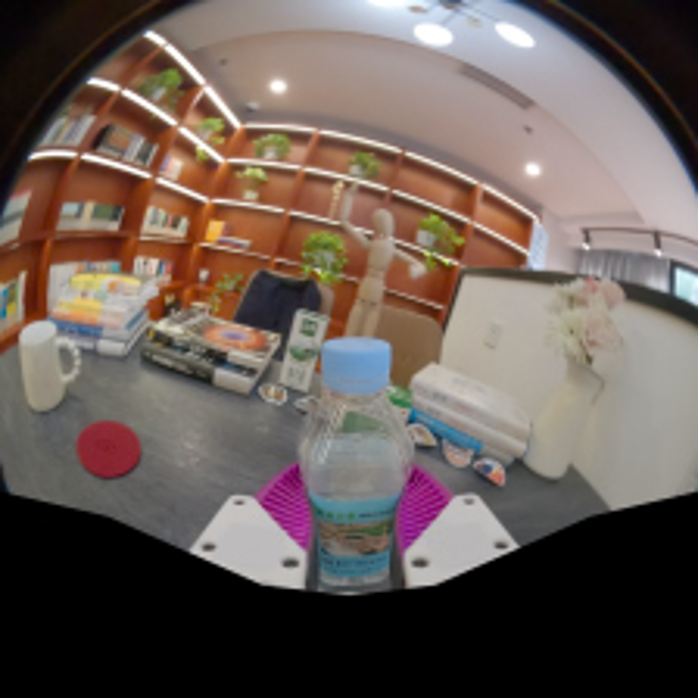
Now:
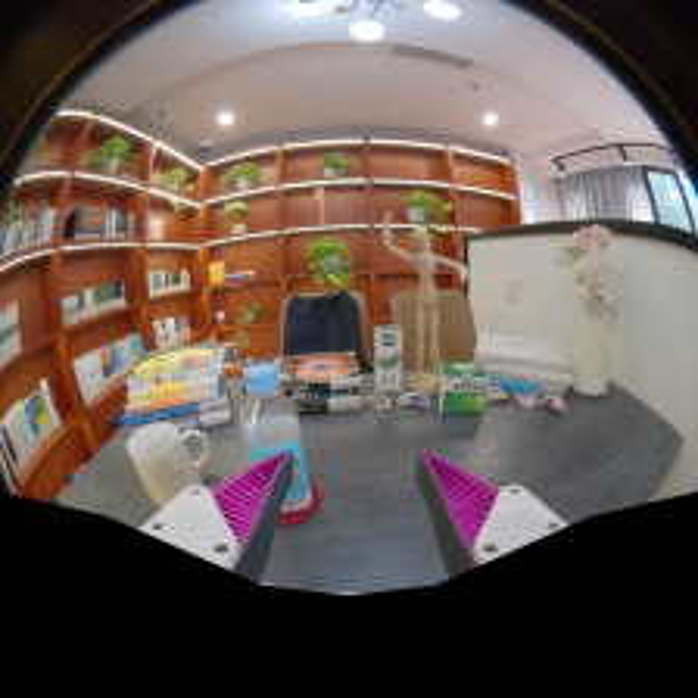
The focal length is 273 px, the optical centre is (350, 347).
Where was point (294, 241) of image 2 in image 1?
[297, 225]
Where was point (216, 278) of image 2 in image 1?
[212, 237]
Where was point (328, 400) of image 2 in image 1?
[216, 370]
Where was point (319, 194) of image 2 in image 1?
[337, 188]
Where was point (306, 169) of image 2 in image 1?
[335, 160]
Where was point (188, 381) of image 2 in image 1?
[105, 303]
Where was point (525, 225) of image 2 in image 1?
[527, 271]
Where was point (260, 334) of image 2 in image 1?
[233, 305]
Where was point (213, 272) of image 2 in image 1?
[211, 230]
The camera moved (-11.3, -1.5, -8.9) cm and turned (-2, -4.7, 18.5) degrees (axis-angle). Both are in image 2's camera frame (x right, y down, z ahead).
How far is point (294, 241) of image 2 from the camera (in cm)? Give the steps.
Match in image 1: (297, 225)
Lens distortion: too large to triangulate
Estimated depth ≈ 236.4 cm
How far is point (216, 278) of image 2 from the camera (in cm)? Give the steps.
Match in image 1: (212, 237)
Lens distortion: too large to triangulate
Estimated depth ≈ 233.6 cm
